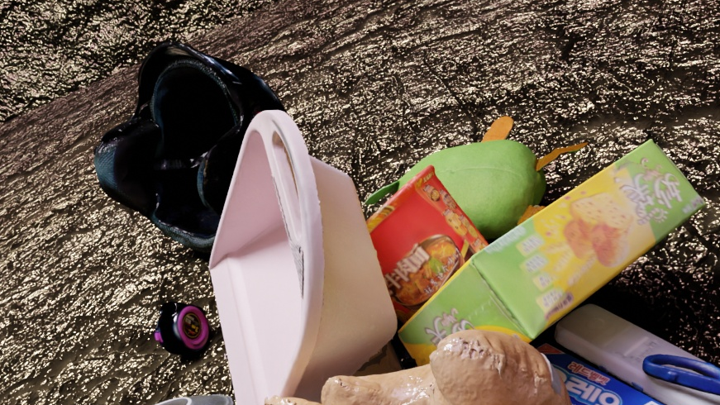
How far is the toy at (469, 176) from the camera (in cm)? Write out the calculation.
Edges: (366, 202), (586, 144)
Real span ≈ 25.0 cm
Span in the image = √((586 − 366)² + (202 − 144)²) = 228 px
Focal length ≈ 760 px
Distance from the camera = focal length × real span ÷ span in the image = 760 × 25.0 ÷ 228 = 83.3 cm
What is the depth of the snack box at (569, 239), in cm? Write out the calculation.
Edges: (416, 363), (674, 163)
Real span ≈ 25.5 cm
Span in the image = √((674 − 416)² + (363 − 163)²) = 326 px
Distance from the camera = focal length × real span ÷ span in the image = 760 × 25.5 ÷ 326 = 59.4 cm
